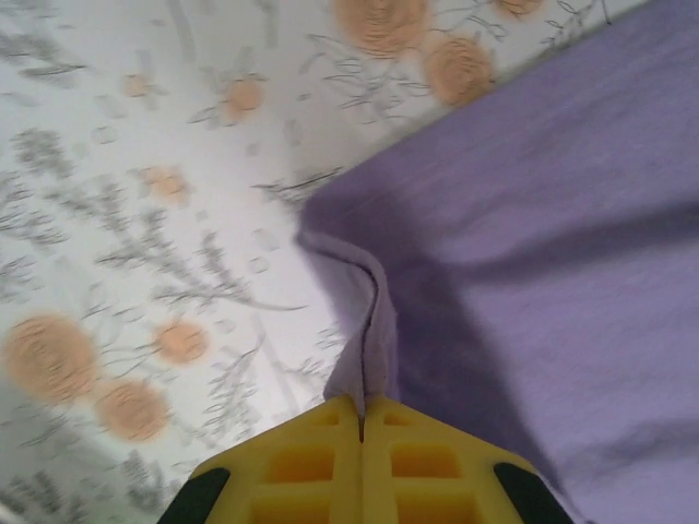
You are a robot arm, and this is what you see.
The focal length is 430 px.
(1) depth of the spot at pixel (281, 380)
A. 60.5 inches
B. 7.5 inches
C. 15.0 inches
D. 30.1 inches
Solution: B
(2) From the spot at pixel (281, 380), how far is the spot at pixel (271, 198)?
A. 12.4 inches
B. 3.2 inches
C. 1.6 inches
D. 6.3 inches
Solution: B
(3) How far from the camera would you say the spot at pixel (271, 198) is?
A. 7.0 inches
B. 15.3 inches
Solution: A
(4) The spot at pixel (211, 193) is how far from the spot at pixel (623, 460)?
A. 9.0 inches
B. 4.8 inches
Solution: A
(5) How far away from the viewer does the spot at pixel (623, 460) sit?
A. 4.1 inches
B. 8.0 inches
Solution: B
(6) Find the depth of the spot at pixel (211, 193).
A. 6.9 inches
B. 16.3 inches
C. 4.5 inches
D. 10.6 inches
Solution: A
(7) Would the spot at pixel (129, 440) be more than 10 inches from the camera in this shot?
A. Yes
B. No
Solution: B
